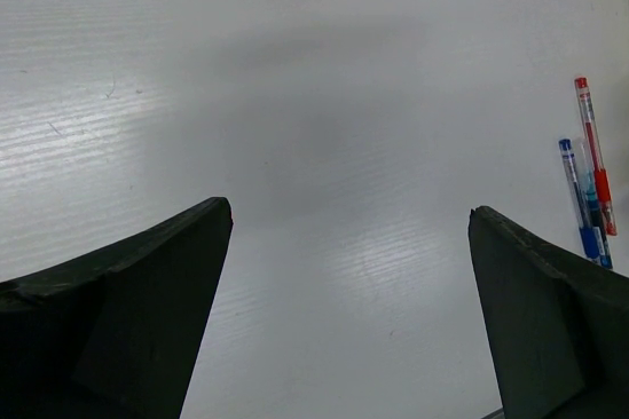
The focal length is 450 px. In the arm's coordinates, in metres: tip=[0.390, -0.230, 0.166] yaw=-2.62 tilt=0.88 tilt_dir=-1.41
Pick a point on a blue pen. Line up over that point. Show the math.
Blue pen: at (588, 237)
Where the gripper would land: (263, 171)
Offset right in the image ~ 0.284 m
Offset up in the image ~ -0.066 m
Image right, in the arm's axes = (cos(yaw), sin(yaw)) = (cos(-2.62), sin(-2.62)) = (-0.867, -0.498)
Image up, in the arm's axes = (-sin(yaw), cos(yaw)) = (0.498, -0.867)
Move = offset right * image right + offset up * image up = 0.284 * (-0.867, -0.498) + (-0.066) * (0.498, -0.867) = (-0.279, -0.084) m
New position = tip + move = (0.390, -0.230) + (-0.279, -0.084) = (0.111, -0.314) m
Length of the move = sqrt((-0.279)**2 + (-0.084)**2) = 0.291 m
Lined up before the move (within 0.02 m)? 0.291 >= 0.02, so no
